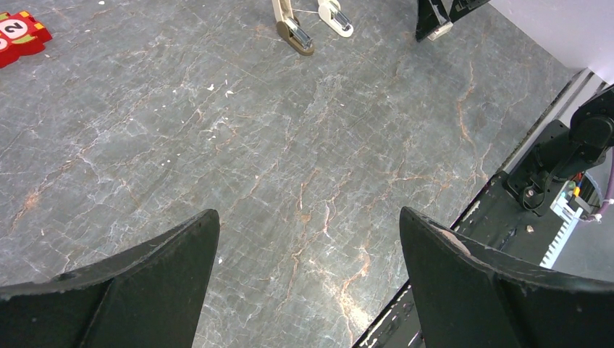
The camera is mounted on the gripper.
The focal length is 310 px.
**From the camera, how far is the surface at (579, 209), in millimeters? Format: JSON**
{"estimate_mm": 474}

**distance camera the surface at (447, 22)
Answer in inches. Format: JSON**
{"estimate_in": 18.8}

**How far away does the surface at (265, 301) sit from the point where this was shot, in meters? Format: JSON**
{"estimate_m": 0.327}

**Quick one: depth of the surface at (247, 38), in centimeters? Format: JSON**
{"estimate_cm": 46.5}

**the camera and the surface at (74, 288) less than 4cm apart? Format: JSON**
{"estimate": false}

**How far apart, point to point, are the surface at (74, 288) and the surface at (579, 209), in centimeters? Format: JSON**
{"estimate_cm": 61.6}

